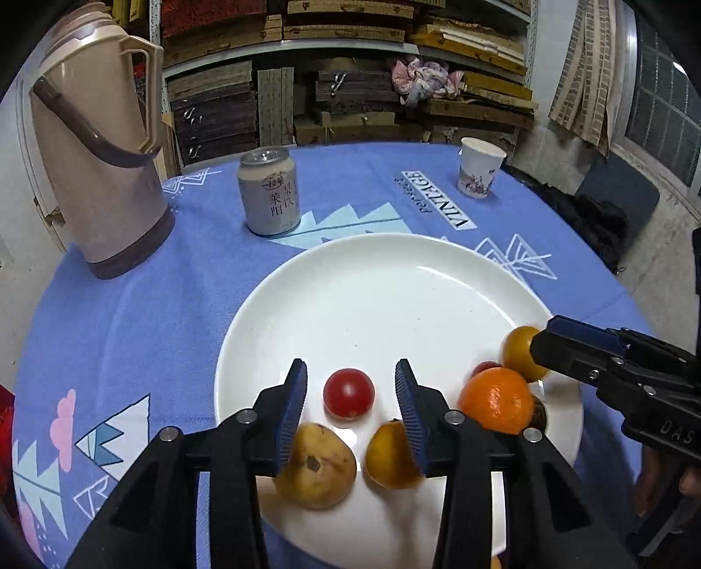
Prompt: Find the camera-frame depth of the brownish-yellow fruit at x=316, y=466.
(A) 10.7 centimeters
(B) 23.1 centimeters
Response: A

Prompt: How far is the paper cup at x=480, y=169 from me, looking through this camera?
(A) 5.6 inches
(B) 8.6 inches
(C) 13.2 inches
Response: C

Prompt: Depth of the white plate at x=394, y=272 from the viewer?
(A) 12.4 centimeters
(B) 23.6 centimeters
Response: B

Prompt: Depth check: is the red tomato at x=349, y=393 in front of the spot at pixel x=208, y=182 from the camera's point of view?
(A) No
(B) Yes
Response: B

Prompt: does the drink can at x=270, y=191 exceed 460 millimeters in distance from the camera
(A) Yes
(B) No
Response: B

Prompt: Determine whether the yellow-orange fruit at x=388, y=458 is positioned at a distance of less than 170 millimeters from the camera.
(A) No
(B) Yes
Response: B

